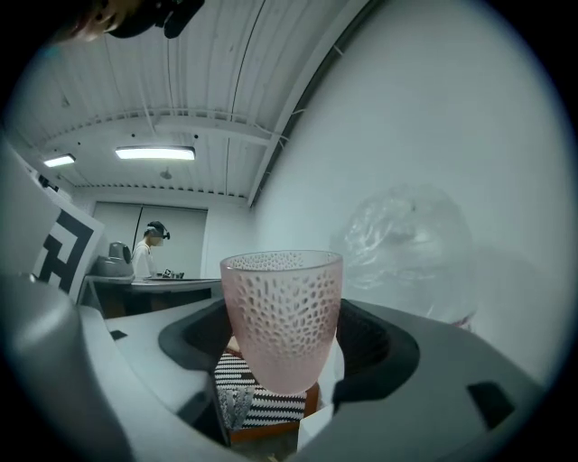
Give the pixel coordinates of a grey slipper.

not visible

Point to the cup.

column 282, row 316

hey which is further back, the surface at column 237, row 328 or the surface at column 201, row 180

the surface at column 201, row 180

